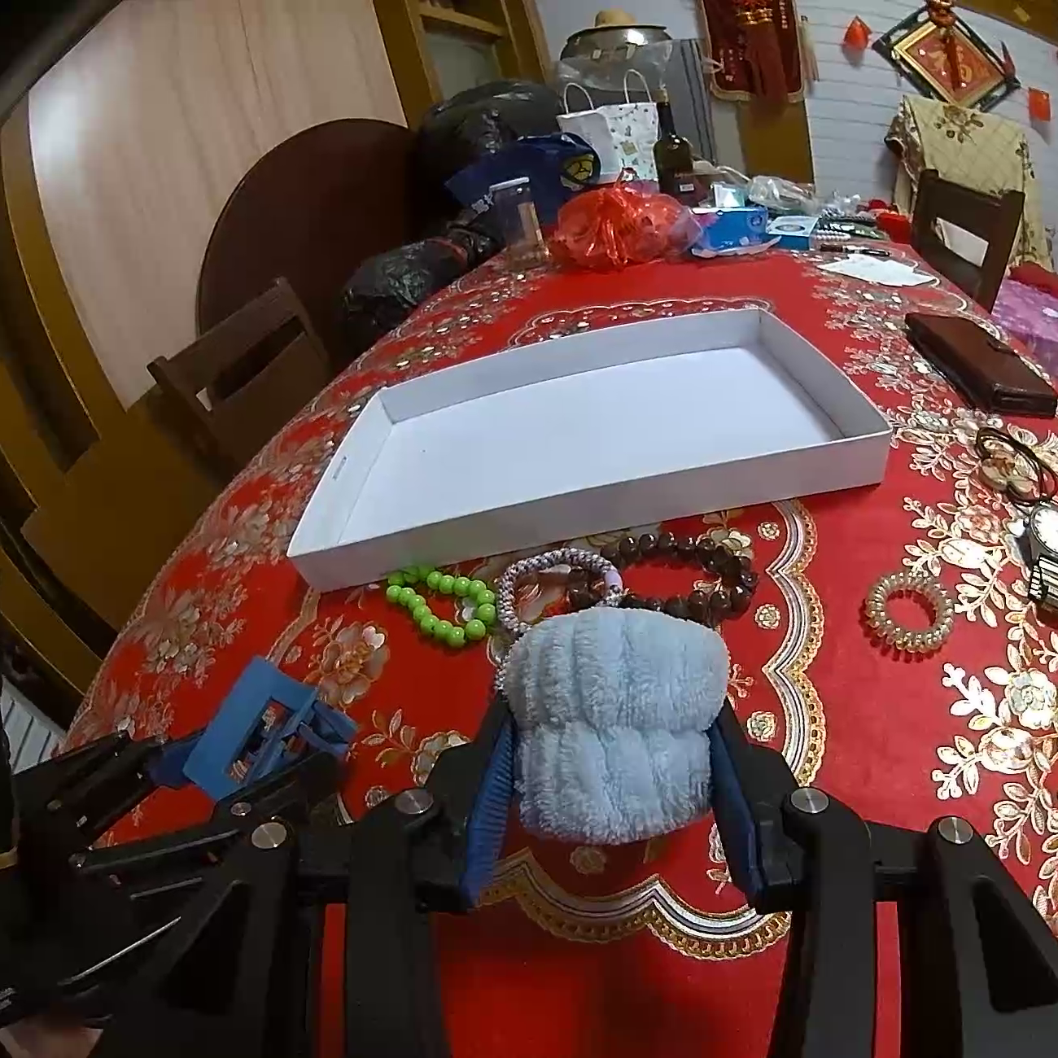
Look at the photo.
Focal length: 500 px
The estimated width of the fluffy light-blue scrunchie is 4.2 cm.
